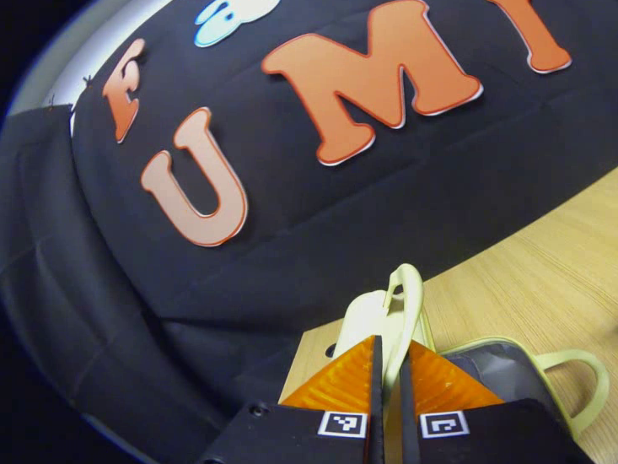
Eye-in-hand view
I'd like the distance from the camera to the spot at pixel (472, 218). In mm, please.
About 579 mm from the camera.

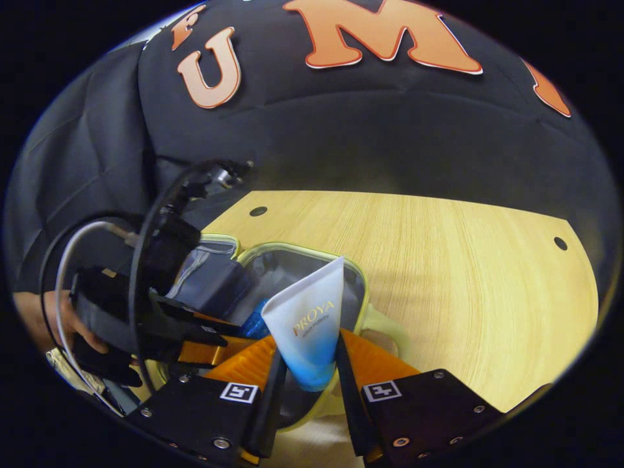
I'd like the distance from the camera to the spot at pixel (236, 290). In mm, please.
About 291 mm from the camera.

